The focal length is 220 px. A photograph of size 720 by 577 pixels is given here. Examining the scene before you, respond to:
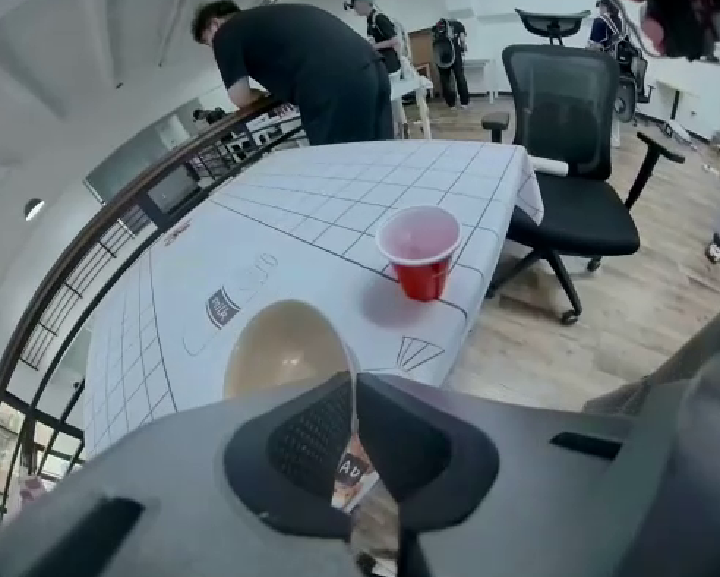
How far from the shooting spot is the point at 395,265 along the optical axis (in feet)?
0.600

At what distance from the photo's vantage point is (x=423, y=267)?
0.555 feet

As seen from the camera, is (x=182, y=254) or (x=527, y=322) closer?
(x=182, y=254)

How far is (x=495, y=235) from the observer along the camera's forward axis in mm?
251

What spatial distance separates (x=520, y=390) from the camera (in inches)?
28.73

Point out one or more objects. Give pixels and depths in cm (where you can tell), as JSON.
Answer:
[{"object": "cup", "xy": [420, 251], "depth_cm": 21.5}, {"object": "bowl", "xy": [274, 347]}]

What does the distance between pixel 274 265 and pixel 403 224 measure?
8.55 inches

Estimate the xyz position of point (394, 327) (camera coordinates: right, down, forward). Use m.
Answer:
(0.034, 0.039, 0.219)

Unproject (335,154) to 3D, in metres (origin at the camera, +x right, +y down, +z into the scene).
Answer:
(-0.068, -0.387, 0.569)

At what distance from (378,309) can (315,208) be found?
264 mm

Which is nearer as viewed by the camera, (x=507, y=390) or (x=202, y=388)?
(x=202, y=388)

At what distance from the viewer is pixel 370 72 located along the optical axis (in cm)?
62.2

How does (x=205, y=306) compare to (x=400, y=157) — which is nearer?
(x=205, y=306)

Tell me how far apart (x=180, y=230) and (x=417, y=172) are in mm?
764

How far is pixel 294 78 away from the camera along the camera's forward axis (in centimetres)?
58.9

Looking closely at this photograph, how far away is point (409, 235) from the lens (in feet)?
0.692

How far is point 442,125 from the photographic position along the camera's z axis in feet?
8.004

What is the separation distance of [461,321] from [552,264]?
994 mm
